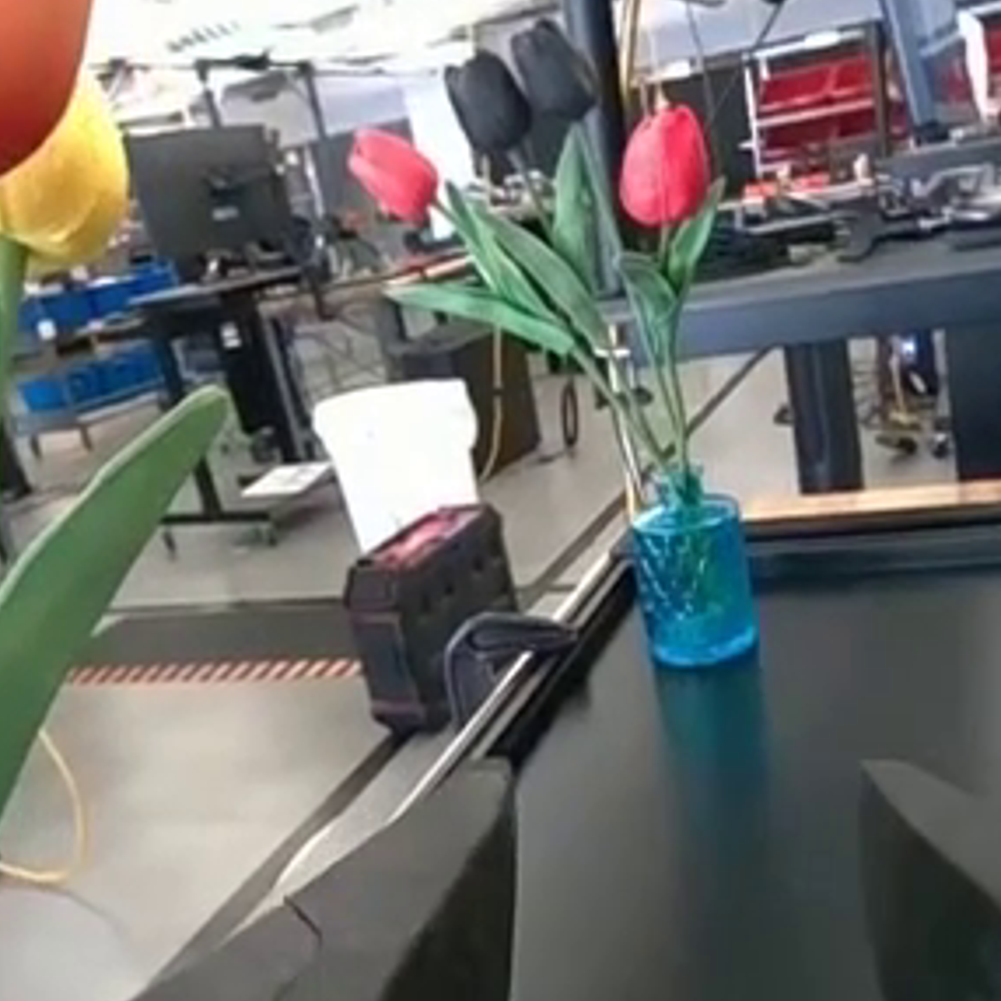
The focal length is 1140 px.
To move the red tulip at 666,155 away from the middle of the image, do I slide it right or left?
right

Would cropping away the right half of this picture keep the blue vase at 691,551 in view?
no

